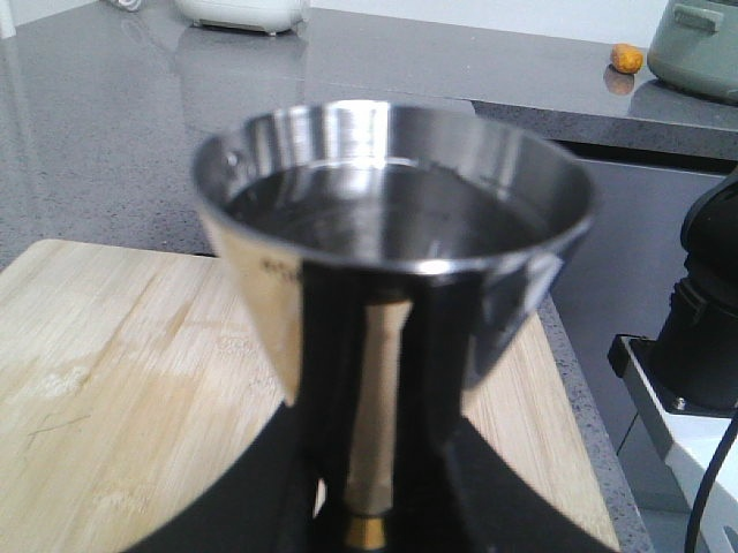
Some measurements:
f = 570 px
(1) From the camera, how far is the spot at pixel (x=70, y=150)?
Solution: 46.5 cm.
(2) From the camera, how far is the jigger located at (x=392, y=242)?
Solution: 9.0 cm.
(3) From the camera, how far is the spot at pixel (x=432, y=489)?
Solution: 7.9 cm.
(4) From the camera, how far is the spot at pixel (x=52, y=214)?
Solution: 37.7 cm.
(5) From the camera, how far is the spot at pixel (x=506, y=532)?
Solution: 6.5 cm.
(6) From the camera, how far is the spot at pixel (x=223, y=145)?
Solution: 7.6 cm.
